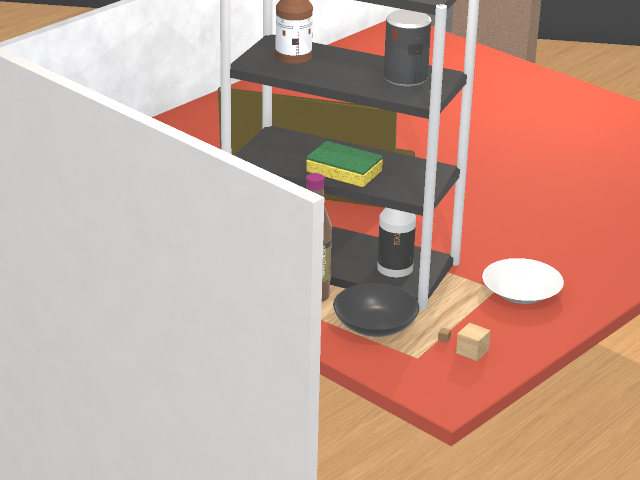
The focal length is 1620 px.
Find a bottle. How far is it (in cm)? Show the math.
Position in the image: (396, 242)
Edges: (378, 241), (414, 243)
Size in pixels = √((414 − 378)² + (243 − 241)²) = 36 px
Physical size ≈ 6.3 cm
Depth = focal length × physical size ÷ size in pixels = 1620 × 6.3 ÷ 36 = 283.5 cm
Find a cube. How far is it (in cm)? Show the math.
Position in the image: (473, 341)
Edges: (458, 336), (488, 347)
Size in pixels = √((488 − 458)² + (347 − 336)²) = 32 px
Physical size ≈ 5.4 cm
Depth = focal length × physical size ÷ size in pixels = 1620 × 5.4 ÷ 32 = 273.4 cm
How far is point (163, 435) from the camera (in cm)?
241.8
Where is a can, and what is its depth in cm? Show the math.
Position in the image: (407, 47)
Edges: (405, 85), (409, 10)
Size in pixels = √((409 − 405)² + (85 − 10)²) = 75 px
Physical size ≈ 12.3 cm
Depth = focal length × physical size ÷ size in pixels = 1620 × 12.3 ÷ 75 = 265.7 cm
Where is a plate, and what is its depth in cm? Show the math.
Position in the image: (522, 280)
Edges: (483, 281), (562, 281)
Size in pixels = 562 − 483 = 79 px
Physical size ≈ 13.9 cm
Depth = focal length × physical size ÷ size in pixels = 1620 × 13.9 ÷ 79 = 285.0 cm
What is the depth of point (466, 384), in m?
2.597
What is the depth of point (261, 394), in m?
2.210
